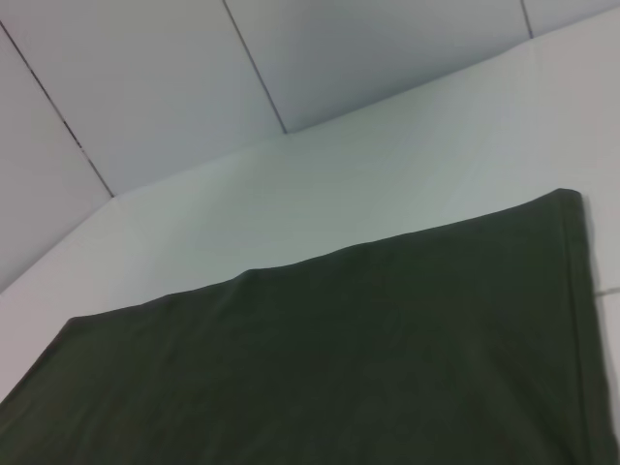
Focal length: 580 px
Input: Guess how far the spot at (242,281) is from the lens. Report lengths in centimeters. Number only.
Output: 56.5
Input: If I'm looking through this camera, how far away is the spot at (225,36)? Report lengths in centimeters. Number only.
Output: 93.2
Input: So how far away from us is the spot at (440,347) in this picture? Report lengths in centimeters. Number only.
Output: 35.1
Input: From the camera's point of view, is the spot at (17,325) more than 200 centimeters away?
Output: No
